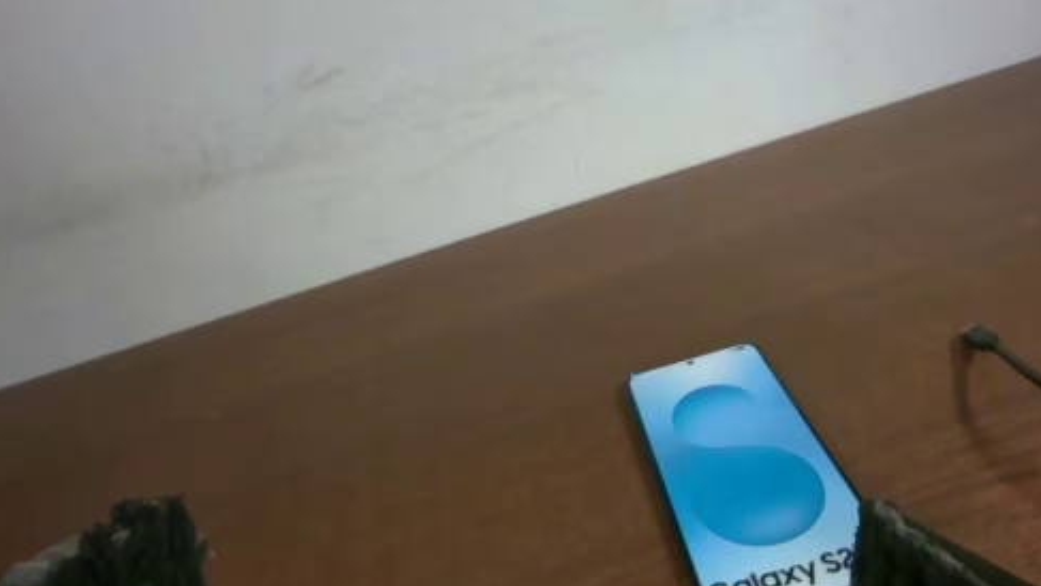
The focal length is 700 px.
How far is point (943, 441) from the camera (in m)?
0.305
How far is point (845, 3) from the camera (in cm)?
60.0
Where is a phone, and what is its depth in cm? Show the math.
Location: (762, 497)
Endpoints: (671, 512), (831, 458)
Size in pixels = √((831 - 671)² + (512 - 458)²) = 169 px
True size ≈ 7.5 cm
Distance = focal length · true size / size in pixels = 700 · 7.5 / 169 = 31.1 cm
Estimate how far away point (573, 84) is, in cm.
59.2
